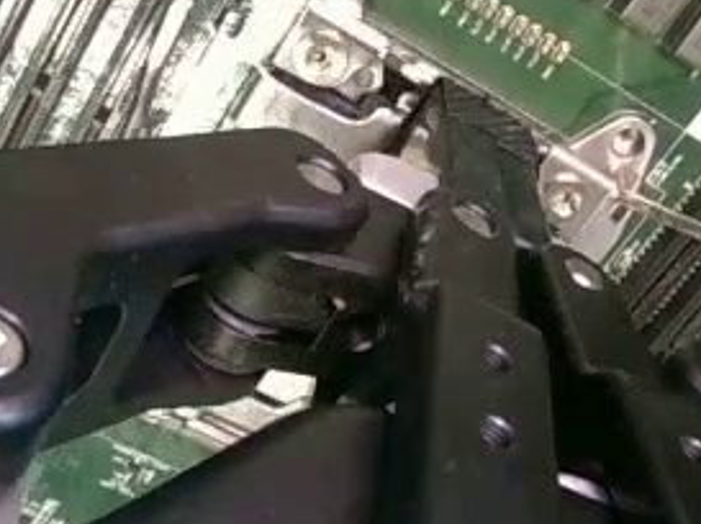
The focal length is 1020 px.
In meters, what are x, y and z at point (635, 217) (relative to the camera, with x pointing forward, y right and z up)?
(0.173, 0.049, 0.008)

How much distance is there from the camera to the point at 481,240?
0.417ft

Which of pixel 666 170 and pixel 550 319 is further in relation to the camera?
pixel 666 170

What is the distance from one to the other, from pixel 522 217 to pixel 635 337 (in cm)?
2.8

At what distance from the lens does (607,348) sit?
11.6cm

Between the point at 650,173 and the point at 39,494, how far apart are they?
13.2 centimetres

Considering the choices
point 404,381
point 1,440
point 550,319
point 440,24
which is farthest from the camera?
point 440,24

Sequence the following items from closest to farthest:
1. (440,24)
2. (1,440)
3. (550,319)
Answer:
1. (1,440)
2. (550,319)
3. (440,24)

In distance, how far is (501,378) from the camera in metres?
0.092

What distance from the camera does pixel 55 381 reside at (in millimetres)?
73

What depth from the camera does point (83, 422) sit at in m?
0.099

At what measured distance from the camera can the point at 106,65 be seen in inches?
6.28

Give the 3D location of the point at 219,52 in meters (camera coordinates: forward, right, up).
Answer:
(0.158, -0.020, 0.033)

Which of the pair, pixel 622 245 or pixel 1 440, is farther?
pixel 622 245

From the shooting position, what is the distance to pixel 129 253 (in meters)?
0.091

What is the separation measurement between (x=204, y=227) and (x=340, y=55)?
0.065 meters

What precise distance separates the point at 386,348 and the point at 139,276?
2.6cm

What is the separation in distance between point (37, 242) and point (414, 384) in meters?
0.034

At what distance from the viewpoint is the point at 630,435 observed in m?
0.096

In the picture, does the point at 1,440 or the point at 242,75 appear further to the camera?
the point at 242,75

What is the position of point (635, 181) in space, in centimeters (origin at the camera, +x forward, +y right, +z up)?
(16.9, 4.8, 1.4)

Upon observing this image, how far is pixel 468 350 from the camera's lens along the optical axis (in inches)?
3.68

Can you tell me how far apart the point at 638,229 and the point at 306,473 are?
4.31 inches
